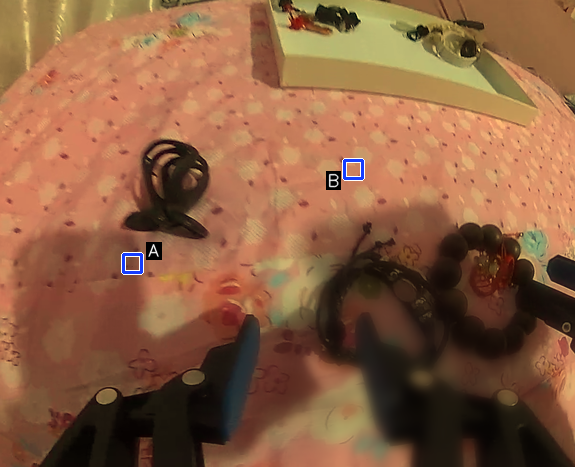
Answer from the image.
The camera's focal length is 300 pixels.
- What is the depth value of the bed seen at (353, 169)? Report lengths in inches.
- 7.8 in
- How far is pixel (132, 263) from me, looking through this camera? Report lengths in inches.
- 6.0 in
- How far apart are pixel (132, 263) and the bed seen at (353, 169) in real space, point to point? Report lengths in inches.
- 6.0 in
